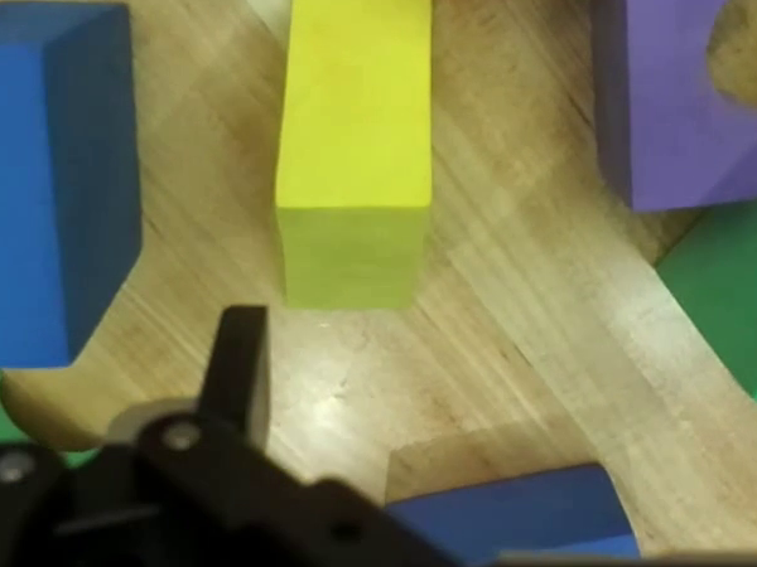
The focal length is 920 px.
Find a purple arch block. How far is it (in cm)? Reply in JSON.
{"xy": [689, 150], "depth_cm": 23.0}
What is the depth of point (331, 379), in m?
0.30
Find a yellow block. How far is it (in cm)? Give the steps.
Position in the image: (353, 144)
Opposite edges: (282, 135), (429, 136)
Size in the image = √((429 - 282)² + (136 - 135)²) = 147 px
Real size ≈ 3.7 cm
Depth = focal length × real size / size in the image = 920 × 3.7 / 147 = 23.2 cm
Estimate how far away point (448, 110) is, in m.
0.27
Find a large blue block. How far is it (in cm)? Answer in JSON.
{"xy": [0, 83], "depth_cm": 19.0}
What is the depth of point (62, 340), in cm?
20.9
